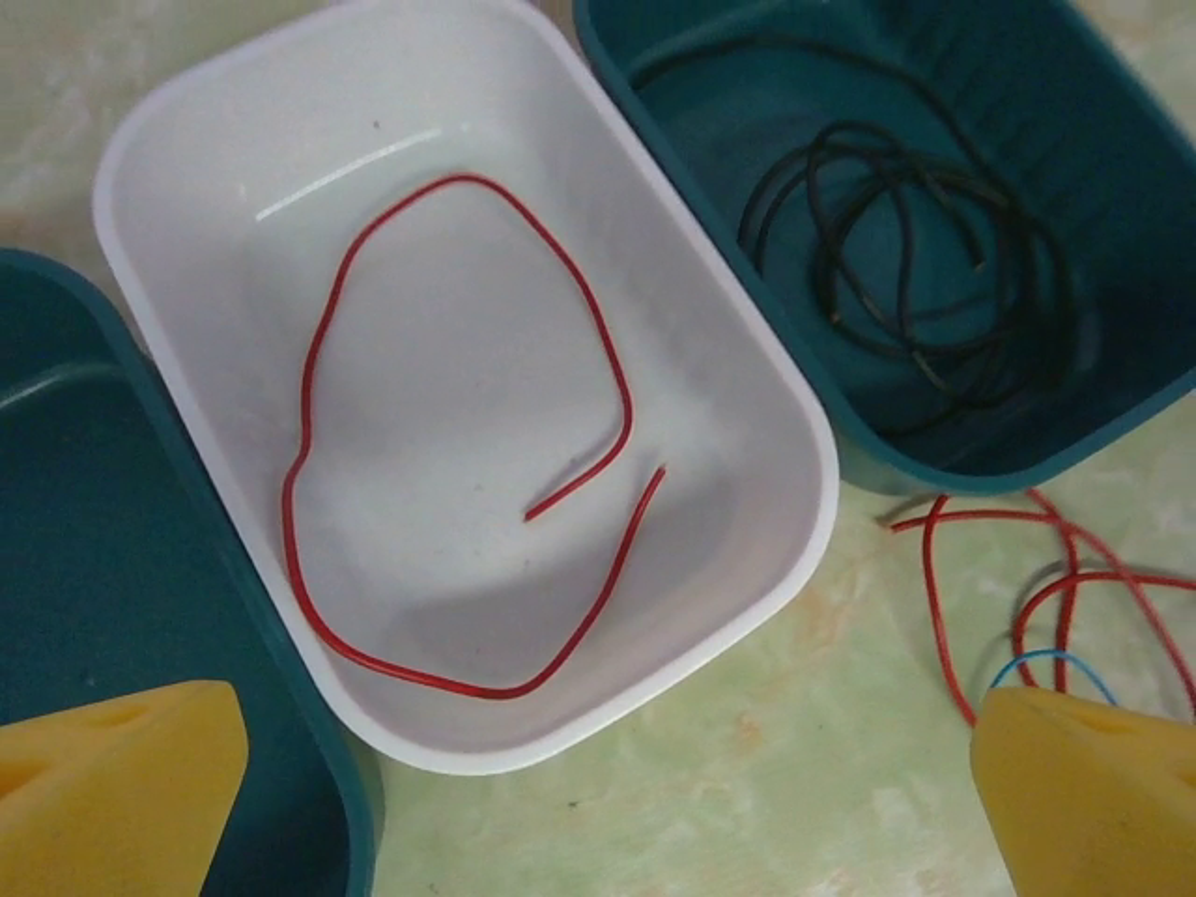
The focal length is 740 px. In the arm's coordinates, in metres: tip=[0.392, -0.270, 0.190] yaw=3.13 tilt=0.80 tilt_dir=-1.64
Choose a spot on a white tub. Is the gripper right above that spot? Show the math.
White tub: pixel (462, 397)
Spot straight below the gripper: (581, 669)
Offset right in the picture ≈ -0.047 m
Offset up in the picture ≈ 0.098 m
Picture right, in the arm's axes = (cos(yaw), sin(yaw)) = (cos(3.13), sin(3.13)) = (-1.000, 0.012)
Picture up, in the arm's axes = (-sin(yaw), cos(yaw)) = (-0.012, -1.000)
Move = offset right × picture right + offset up × picture up = -0.047 × (-1.000, 0.012) + 0.098 × (-0.012, -1.000) = (0.046, -0.099) m
New position = tip + move = (0.392, -0.270) + (0.046, -0.099) = (0.438, -0.369) m
Length of the move = √(0.046² + (-0.099)²) = 0.109 m
Lined up (within 0.02 m)? 0.109 ≥ 0.02, so no
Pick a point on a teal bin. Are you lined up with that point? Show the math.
Teal bin: pixel (1066, 169)
Spot straight below the gripper: (581, 669)
Offset right in the picture ≈ 0.185 m
Offset up in the picture ≈ 0.190 m
Picture right, in the arm's axes = (cos(yaw), sin(yaw)) = (cos(3.13), sin(3.13)) = (-1.000, 0.012)
Picture up, in the arm's axes = (-sin(yaw), cos(yaw)) = (-0.012, -1.000)
Move = offset right × picture right + offset up × picture up = 0.185 × (-1.000, 0.012) + 0.190 × (-0.012, -1.000) = (-0.187, -0.188) m
New position = tip + move = (0.392, -0.270) + (-0.187, -0.188) = (0.205, -0.458) m
Length of the move = √((-0.187)² + (-0.188)²) = 0.265 m
Lined up (within 0.02 m)? 0.265 ≥ 0.02, so no
